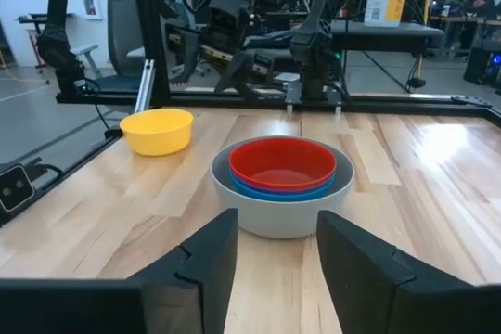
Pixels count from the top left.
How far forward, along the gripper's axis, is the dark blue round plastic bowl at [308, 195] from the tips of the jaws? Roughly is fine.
Still 16 cm.

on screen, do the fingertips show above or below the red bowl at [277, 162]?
The fingertips appear below the red bowl at [277, 162] in the 2D image.

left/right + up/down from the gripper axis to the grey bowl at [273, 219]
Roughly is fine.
Shift 1 cm right and 9 cm down.

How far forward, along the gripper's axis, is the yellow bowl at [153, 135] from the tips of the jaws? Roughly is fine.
Still 35 cm.

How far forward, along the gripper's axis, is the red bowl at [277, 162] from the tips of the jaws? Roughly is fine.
Still 27 cm.

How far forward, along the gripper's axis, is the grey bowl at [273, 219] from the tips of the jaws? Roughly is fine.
Still 15 cm.

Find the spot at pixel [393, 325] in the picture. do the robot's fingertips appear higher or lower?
In the picture, the robot's fingertips appear higher than the spot at pixel [393, 325].

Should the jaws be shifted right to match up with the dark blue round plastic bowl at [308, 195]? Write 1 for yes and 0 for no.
1

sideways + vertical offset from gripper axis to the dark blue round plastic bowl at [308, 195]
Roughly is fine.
You'd move 4 cm right and 7 cm down.

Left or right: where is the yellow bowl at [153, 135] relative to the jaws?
My answer: left.

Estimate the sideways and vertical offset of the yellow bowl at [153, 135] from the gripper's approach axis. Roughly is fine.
Go 17 cm left and 6 cm down.

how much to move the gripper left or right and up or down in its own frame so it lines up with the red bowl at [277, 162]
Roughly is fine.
You'd move 2 cm right and 7 cm down.

